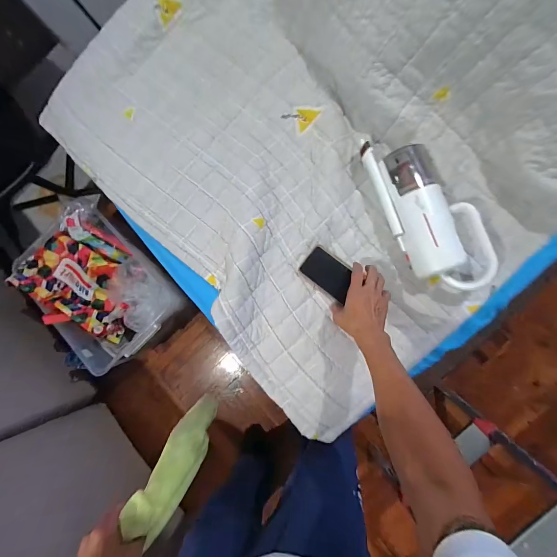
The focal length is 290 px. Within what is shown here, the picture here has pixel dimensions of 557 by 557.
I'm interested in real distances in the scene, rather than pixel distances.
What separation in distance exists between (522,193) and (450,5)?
0.356 metres

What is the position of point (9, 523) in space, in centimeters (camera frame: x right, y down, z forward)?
(-77.9, 71.1, 83.8)

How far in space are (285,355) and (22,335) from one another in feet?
4.893

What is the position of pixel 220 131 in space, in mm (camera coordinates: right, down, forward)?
(-139, -355, 699)

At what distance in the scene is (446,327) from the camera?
614 mm

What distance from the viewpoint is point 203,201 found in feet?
2.299

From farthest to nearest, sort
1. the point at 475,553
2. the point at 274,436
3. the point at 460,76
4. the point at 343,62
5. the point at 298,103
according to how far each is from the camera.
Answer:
the point at 274,436
the point at 298,103
the point at 343,62
the point at 460,76
the point at 475,553

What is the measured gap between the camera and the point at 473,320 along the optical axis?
2.009 ft

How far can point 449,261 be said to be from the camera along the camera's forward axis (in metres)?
0.528

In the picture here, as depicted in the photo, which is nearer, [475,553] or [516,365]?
[475,553]

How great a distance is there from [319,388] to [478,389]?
814 millimetres

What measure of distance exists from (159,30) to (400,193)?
28.30 inches

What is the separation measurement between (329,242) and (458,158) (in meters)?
0.320

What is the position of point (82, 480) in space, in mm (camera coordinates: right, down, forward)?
(-682, 704, 1008)

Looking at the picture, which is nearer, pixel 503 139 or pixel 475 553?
pixel 475 553

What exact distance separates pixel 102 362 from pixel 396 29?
1255 millimetres

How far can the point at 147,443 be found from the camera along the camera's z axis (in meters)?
1.187

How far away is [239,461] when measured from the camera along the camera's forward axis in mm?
1095

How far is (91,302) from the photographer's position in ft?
3.307

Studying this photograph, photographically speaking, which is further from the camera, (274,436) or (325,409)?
(274,436)

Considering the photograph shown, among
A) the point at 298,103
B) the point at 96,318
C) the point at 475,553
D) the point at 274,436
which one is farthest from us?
the point at 274,436

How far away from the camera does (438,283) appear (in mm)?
605

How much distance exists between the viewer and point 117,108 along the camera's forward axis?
2.461ft
